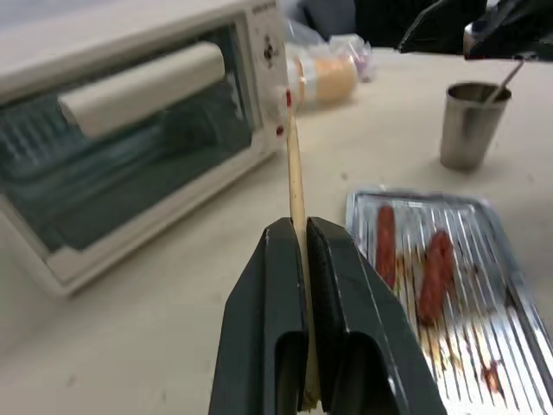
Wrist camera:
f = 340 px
Depth to the cup, please. Use centimeters. Roughly is fine. Don't use digits.
Thirty-six centimetres

Whats the length of the cup
Use centimeters. Roughly is fine. Don't use digits.
Ten centimetres

